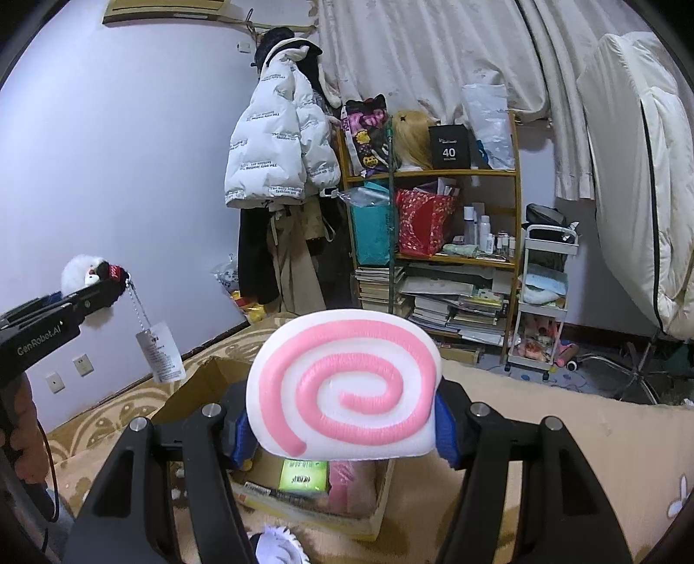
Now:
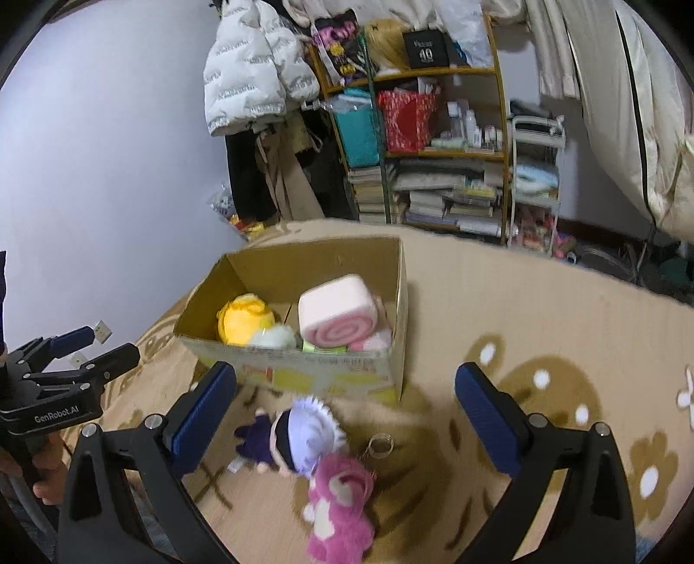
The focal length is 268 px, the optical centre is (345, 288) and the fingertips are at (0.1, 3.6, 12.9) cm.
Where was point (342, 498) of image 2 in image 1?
out of view
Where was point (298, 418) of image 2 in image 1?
[267, 546]
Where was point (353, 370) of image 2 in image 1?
[330, 522]
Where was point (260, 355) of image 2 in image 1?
[234, 487]
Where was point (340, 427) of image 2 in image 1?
[309, 560]
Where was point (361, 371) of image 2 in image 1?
[339, 524]
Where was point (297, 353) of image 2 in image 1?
[273, 499]
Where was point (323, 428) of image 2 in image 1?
[291, 559]
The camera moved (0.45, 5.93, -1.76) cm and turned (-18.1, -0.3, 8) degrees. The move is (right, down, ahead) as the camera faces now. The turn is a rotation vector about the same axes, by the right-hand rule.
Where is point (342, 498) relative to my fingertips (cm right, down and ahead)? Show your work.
In image 1: out of view, so can't triangulate
Depth by eye ≈ 15.8 cm
Right of the camera ≈ -0.2 cm
Down from the camera ≈ 16.1 cm
From the fingertips = (right, down, depth) - fingertips = (-0.2, 16.1, 15.8) - (0.1, 3.6, 12.9) = (-0.3, 12.5, 2.9) cm
If I closed now, would that point be between the fingertips? no
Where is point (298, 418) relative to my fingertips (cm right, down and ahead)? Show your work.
In image 1: (267, 546)
Lens distortion: too large to triangulate
Depth by eye ≈ 23.1 cm
Right of the camera ≈ -4.5 cm
Down from the camera ≈ 12.4 cm
From the fingertips = (right, down, depth) - fingertips = (-4.5, 12.4, 23.1) - (0.1, 3.6, 12.9) = (-4.6, 8.8, 10.2) cm
If I closed now, would that point be between the fingertips? no
